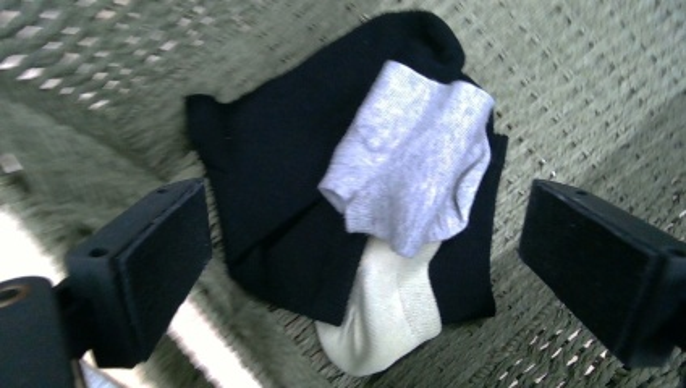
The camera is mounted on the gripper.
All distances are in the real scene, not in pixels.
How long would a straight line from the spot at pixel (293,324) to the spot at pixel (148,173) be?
11.7 cm
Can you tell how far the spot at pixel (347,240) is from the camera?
18.3 cm
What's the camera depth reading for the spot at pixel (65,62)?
15.1 cm
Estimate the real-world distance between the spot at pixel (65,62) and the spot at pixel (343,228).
14.6 cm
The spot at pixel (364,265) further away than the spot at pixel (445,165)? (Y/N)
Y
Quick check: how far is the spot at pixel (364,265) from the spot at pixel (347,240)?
1.7 cm
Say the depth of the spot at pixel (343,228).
18.4 cm
